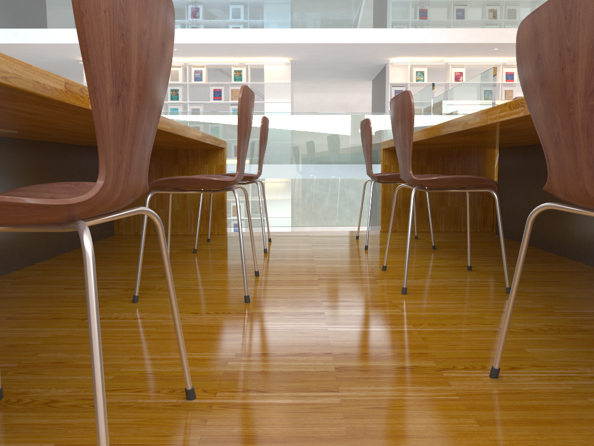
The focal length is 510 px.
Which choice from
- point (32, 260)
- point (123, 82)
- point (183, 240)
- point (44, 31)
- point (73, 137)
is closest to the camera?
point (123, 82)

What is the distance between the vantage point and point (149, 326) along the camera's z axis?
1.40m

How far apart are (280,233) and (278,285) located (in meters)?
1.55

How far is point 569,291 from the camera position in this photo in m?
1.80

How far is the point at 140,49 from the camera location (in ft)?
2.16

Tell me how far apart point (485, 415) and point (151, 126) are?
29.1 inches

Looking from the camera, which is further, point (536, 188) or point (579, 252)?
point (536, 188)

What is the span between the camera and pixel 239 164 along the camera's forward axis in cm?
172

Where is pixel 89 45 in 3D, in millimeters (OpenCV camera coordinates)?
(-218, -186, 540)

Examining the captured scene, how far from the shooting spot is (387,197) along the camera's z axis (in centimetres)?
347

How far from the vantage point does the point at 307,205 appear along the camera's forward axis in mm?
3493

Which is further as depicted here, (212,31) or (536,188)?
(212,31)

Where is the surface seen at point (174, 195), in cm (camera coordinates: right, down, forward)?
(-79, -17, 331)

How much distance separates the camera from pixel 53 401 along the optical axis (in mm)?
950

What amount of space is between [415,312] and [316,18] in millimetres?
7247

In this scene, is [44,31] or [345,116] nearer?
[345,116]

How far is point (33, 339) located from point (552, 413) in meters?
1.18

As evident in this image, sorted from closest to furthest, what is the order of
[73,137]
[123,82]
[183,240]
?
1. [123,82]
2. [73,137]
3. [183,240]

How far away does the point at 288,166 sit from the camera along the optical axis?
3.46 metres

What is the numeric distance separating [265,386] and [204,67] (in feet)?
28.8

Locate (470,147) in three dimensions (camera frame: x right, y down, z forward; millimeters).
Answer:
(1088, -472, 3232)

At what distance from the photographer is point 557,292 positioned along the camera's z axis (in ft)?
5.86

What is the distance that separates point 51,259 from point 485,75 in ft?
9.93
